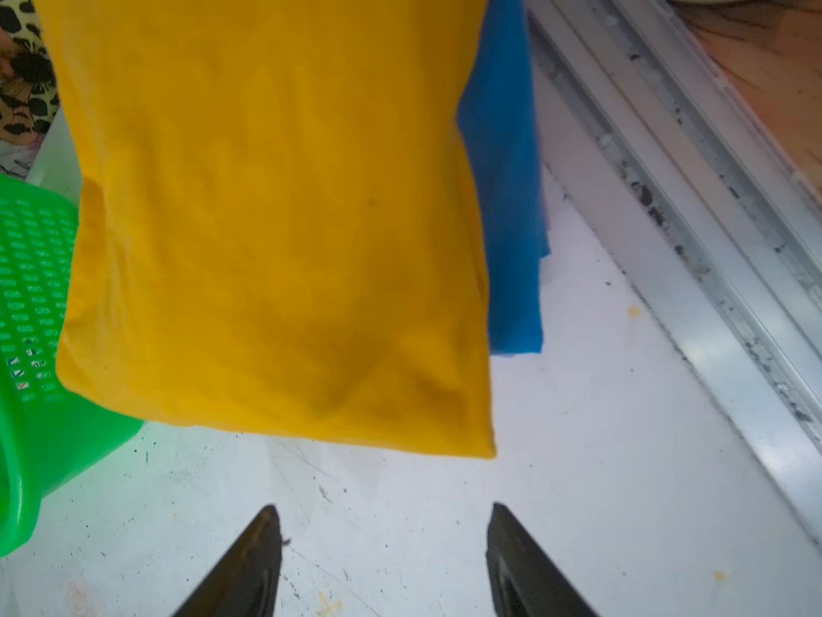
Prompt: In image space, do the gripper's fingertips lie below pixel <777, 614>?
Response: no

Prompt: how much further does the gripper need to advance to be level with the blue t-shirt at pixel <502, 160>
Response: 3.0 inches

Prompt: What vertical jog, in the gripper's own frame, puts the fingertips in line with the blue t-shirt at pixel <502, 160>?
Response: 3.2 inches up

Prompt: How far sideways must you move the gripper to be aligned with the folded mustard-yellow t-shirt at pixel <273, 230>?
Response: 1.5 inches to the left

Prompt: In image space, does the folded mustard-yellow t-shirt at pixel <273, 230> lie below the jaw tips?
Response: no

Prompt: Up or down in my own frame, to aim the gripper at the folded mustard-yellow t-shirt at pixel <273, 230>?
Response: up

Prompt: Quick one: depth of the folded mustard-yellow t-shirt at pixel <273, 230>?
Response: 4.8 inches

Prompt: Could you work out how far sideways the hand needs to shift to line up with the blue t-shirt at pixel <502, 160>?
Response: 1.8 inches to the right

